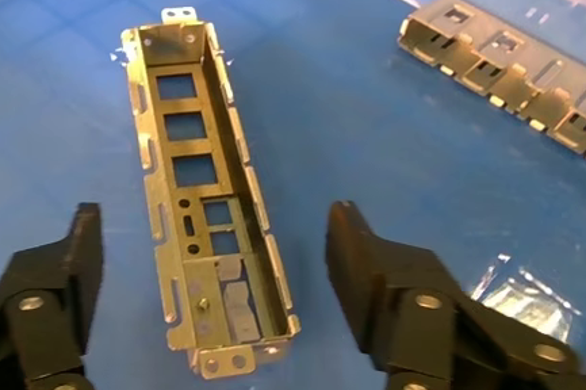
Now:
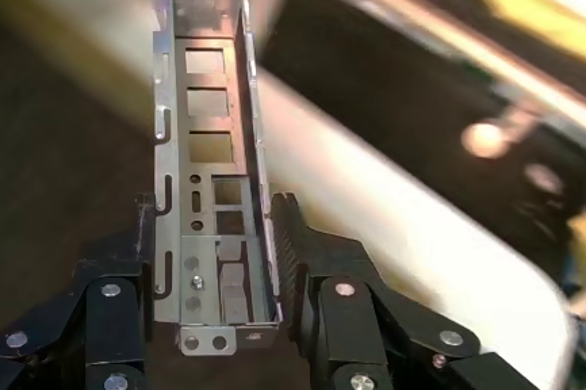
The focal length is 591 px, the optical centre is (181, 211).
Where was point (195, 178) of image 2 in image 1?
moved
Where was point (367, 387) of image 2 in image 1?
on the gripper
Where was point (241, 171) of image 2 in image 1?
moved
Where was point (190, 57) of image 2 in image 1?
moved
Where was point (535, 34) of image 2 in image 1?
out of view
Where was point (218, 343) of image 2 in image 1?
moved
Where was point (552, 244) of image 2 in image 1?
out of view
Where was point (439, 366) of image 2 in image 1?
on the gripper
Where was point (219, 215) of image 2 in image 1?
moved
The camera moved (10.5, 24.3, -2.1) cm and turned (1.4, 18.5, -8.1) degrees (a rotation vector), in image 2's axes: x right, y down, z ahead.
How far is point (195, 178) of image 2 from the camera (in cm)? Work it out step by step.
Same point in image 1: it moved, so can't triangulate
Depth: about 17.5 cm
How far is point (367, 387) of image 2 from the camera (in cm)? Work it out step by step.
Same point in image 1: it moves with the camera, so can't triangulate
Depth: about 9.6 cm
